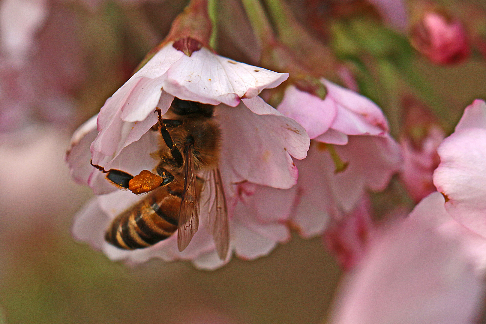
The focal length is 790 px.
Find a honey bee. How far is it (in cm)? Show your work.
Pixel: (176, 183)
Edge pixels: (151, 244), (206, 105)
Apparent span = sqrt((206 - 151)^2 + (244 - 105)^2) = 149 px
Actual span ≈ 1.2 cm
Distance from the camera = focal length * actual span / apparent span = 790 * 1.2 / 149 = 6.4 cm
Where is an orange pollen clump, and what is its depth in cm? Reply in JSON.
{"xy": [145, 182], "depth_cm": 5.9}
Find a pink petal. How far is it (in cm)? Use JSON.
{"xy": [217, 79], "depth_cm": 5.5}
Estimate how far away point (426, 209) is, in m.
0.058
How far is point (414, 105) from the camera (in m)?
0.078
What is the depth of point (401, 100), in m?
0.080
